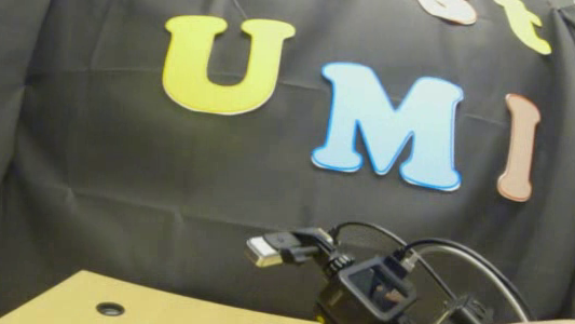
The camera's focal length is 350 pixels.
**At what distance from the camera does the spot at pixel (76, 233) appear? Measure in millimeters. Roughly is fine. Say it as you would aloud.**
Eight hundred twenty-one millimetres.

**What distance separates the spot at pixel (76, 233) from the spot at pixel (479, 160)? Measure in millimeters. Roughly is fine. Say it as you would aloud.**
One thousand two hundred seventy-five millimetres.

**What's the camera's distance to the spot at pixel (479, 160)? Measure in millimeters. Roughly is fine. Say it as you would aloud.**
One thousand seventeen millimetres.

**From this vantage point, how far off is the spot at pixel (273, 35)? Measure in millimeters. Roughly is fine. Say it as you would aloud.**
One thousand nine millimetres.

